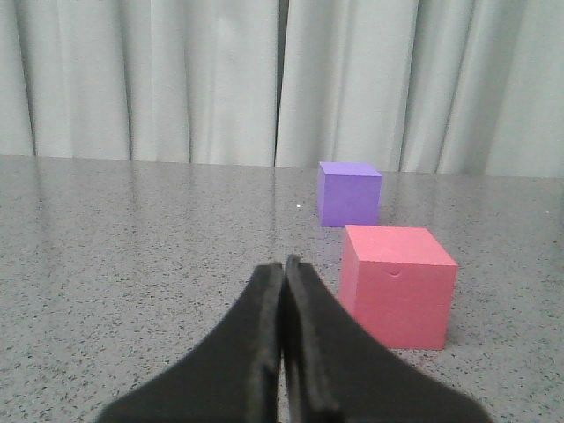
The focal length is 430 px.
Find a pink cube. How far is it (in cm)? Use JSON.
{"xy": [398, 273], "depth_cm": 26.1}
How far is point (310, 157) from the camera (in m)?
0.741
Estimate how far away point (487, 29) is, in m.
0.667
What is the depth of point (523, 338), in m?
0.293
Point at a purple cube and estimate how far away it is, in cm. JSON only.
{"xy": [347, 185], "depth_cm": 46.1}
